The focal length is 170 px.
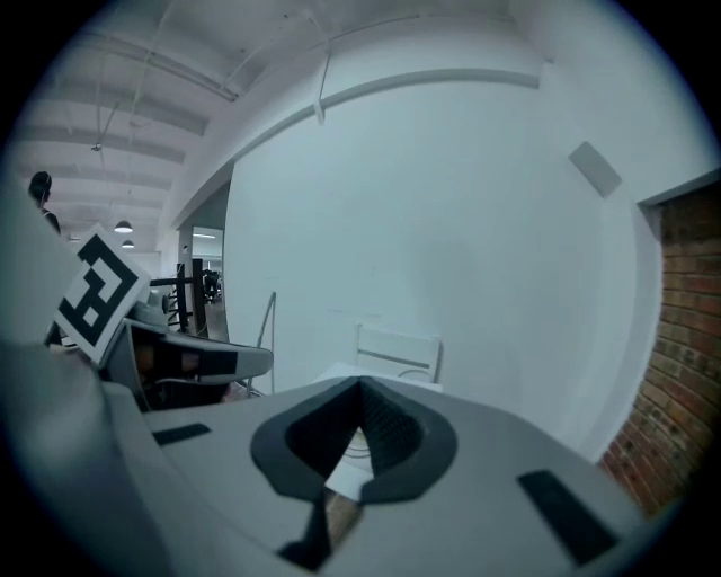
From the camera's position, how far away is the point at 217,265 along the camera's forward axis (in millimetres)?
4180

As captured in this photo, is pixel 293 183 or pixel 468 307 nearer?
pixel 468 307

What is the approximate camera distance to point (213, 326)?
2.449 metres

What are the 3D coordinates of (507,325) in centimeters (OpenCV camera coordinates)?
(52.7, 12.7, 50.1)

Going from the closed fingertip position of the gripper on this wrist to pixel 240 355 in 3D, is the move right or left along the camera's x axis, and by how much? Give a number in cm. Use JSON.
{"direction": "left", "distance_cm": 8.8}

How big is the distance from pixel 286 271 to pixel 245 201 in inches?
29.74

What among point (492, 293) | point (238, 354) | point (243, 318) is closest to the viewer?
point (238, 354)

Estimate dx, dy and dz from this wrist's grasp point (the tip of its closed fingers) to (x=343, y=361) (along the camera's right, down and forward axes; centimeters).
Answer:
(-8.5, 29.4, 68.6)

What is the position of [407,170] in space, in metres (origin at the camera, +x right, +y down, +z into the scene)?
(0.185, -0.487, 0.600)

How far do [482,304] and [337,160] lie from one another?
90.9 cm

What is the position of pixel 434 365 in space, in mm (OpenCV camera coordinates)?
(281, 294, 601)

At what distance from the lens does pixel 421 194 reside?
0.590 meters

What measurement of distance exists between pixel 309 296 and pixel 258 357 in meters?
0.739

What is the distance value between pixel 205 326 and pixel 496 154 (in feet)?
10.762

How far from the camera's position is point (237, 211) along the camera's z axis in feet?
3.657

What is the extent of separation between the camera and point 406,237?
2.069 ft

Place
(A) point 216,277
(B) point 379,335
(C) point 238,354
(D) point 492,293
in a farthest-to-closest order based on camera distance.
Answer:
(A) point 216,277 → (B) point 379,335 → (D) point 492,293 → (C) point 238,354

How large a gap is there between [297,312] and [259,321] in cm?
39.7

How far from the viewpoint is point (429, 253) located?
0.601 metres

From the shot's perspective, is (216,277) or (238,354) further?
(216,277)

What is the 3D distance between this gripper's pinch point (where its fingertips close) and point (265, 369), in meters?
0.085

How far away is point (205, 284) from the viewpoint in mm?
3677

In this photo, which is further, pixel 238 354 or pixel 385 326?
pixel 385 326

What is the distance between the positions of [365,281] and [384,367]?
1.245 ft

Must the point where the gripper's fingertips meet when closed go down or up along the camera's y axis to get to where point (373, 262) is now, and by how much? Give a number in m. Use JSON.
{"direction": "up", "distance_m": 0.168}

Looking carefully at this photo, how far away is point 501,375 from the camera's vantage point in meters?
0.510

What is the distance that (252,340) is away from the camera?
111.5 centimetres
